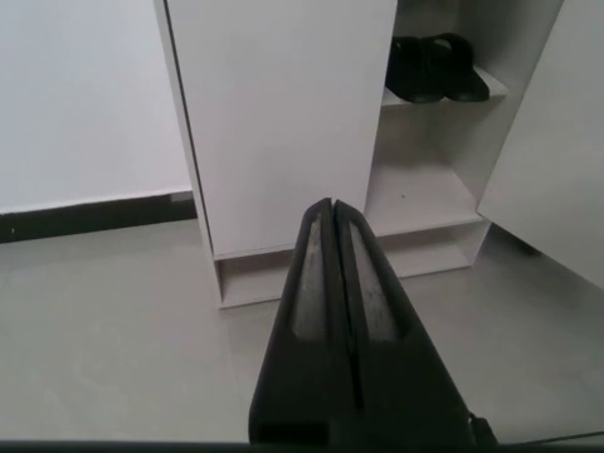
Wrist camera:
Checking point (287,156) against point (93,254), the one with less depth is point (287,156).
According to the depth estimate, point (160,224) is 99 centimetres from the camera.
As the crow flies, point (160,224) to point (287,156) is 47 centimetres.
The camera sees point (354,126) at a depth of 65 centimetres.
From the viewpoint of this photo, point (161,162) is 92 centimetres away.
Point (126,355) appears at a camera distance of 76 centimetres.
